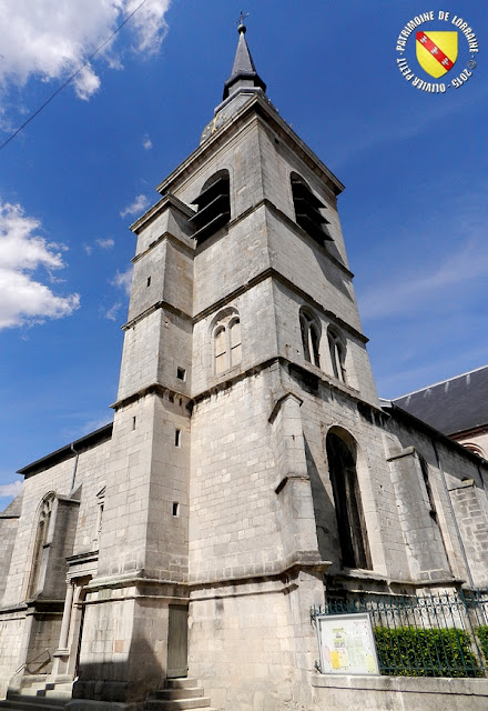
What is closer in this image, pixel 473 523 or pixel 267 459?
pixel 267 459

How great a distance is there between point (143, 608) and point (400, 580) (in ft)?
20.7

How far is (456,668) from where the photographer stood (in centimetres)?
625

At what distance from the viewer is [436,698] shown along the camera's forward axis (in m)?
5.96

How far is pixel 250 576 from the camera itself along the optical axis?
30.8 feet

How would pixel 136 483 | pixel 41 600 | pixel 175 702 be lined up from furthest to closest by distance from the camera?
pixel 41 600
pixel 136 483
pixel 175 702

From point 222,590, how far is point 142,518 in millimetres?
2377

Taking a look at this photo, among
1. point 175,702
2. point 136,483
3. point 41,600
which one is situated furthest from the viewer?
point 41,600

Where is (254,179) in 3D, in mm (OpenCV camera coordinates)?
(355, -5927, 15383)

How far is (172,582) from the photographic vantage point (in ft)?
33.4

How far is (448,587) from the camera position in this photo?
36.5 feet

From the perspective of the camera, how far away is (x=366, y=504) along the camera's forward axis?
12109 millimetres

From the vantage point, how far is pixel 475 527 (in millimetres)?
15383

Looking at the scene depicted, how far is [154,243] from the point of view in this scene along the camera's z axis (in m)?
15.8

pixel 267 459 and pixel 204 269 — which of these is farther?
pixel 204 269

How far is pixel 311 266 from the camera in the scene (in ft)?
50.9

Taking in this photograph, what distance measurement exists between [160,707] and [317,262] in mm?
13046

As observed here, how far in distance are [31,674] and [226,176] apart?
17732 mm

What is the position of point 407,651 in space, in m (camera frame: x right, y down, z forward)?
(2.56, 4.63, 7.15)

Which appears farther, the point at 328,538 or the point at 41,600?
the point at 41,600

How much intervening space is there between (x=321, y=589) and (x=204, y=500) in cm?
410

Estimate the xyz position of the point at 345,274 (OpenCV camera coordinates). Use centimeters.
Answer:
(394, -313, 1773)

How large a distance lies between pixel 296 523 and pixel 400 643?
2.61m
